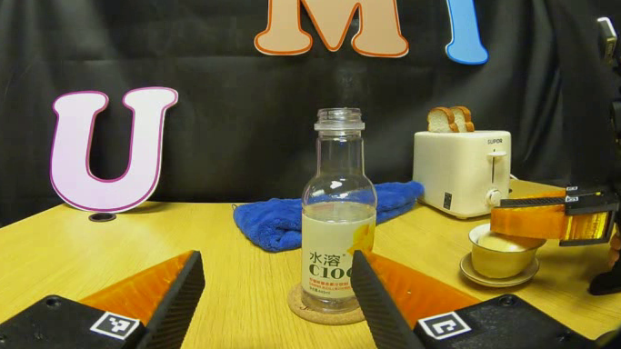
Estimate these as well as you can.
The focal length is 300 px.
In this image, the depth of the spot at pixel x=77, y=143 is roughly 43 cm.
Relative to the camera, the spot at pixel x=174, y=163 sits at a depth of 53 cm.
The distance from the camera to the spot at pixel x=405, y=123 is 59 cm.
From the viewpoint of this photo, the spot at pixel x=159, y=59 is 46 cm away.
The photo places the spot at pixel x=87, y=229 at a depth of 36 cm.
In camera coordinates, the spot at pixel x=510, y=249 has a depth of 22 cm.
